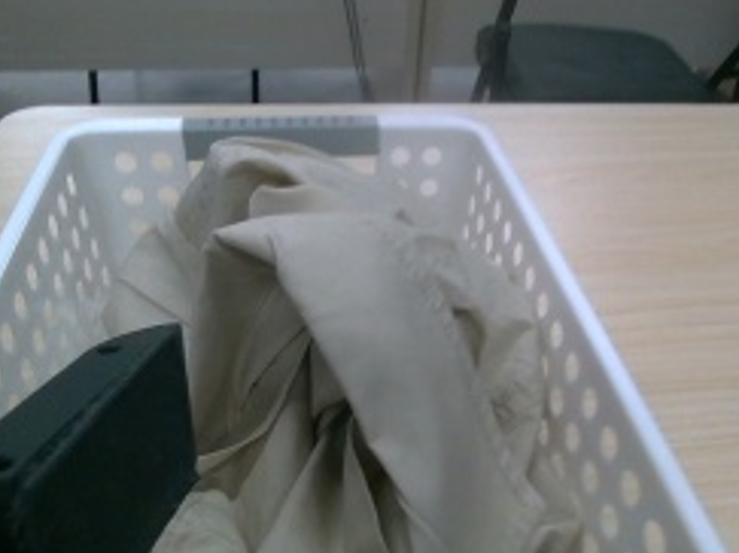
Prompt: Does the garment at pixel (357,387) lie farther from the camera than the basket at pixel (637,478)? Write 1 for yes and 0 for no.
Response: 0

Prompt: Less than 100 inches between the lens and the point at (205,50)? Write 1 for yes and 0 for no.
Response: 1

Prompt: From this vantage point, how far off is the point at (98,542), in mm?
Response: 69 millimeters.

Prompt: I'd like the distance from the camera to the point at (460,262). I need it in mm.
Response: 168 millimeters.

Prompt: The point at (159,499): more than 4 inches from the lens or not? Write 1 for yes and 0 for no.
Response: 0

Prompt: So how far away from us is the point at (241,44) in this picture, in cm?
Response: 147.0 centimeters.

